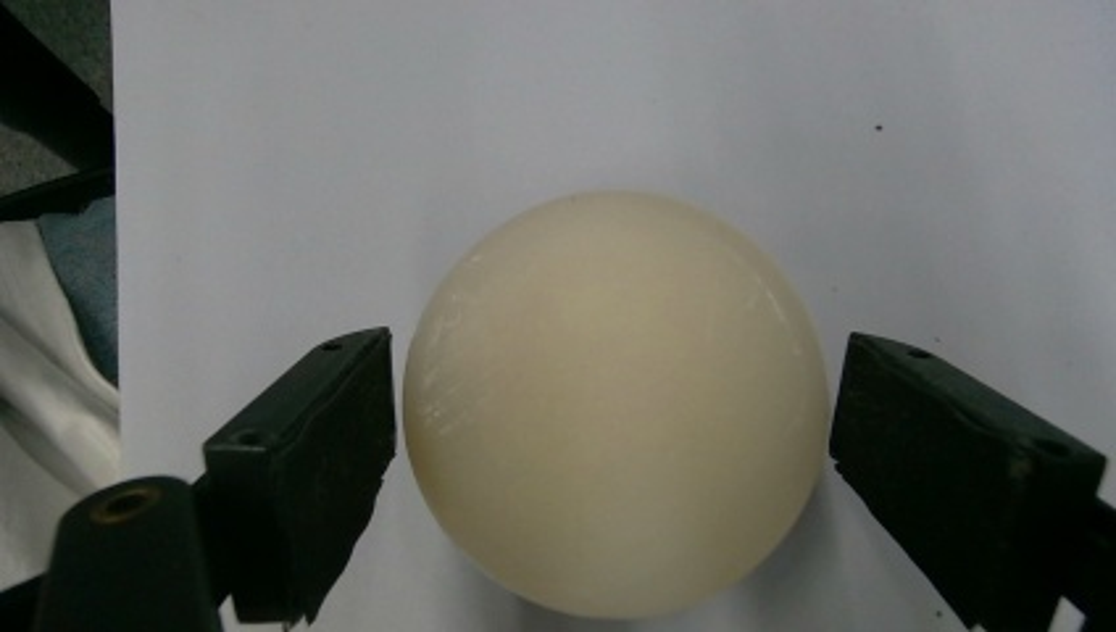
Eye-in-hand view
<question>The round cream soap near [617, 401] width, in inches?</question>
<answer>about 2.4 inches</answer>
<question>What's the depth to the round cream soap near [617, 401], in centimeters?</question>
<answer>about 8.0 centimeters</answer>
